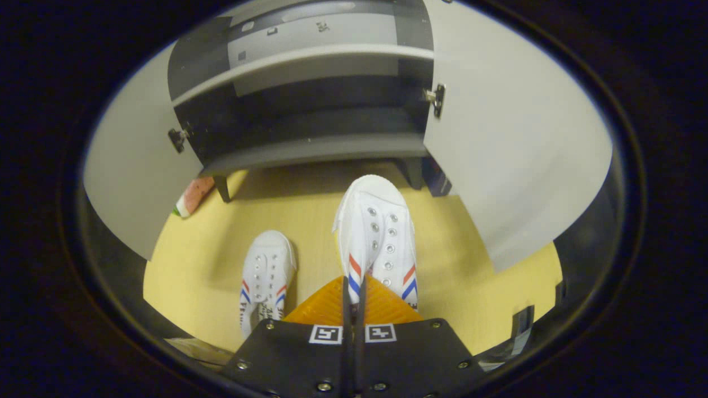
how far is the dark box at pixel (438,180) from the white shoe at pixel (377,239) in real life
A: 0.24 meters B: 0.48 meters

A: 0.24 meters

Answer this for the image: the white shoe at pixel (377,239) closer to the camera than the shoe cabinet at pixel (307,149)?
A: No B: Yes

B: Yes

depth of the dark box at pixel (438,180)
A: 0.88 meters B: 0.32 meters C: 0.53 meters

B: 0.32 meters

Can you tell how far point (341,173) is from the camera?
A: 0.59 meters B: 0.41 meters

B: 0.41 meters

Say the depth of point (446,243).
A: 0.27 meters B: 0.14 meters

A: 0.27 meters

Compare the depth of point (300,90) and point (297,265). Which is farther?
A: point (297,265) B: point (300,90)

B: point (300,90)

